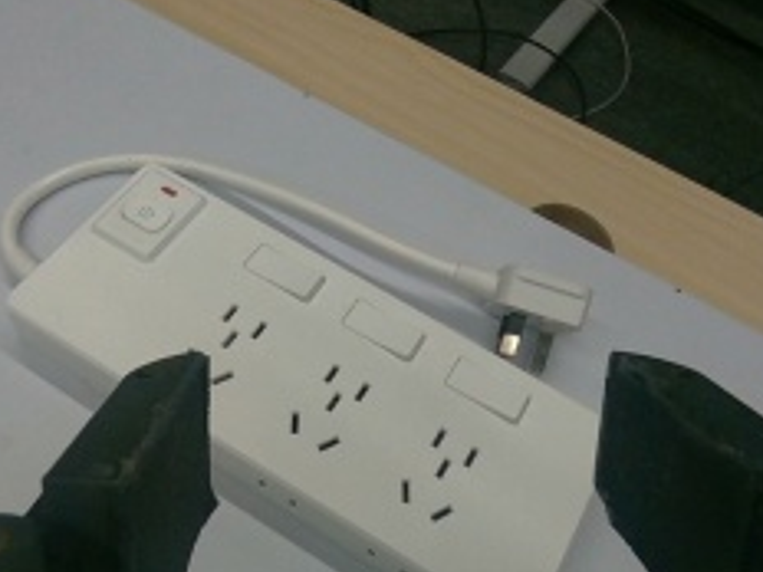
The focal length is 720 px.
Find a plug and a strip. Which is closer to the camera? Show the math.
Plug: pixel (541, 304), depth: about 27.0 cm
Strip: pixel (304, 445), depth: about 24.2 cm
Depths: 24.2 < 27.0
Answer: strip
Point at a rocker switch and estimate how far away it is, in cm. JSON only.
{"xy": [146, 218], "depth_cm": 27.6}
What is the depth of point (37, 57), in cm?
35.0
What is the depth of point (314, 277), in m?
0.27
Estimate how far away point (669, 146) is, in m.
1.24
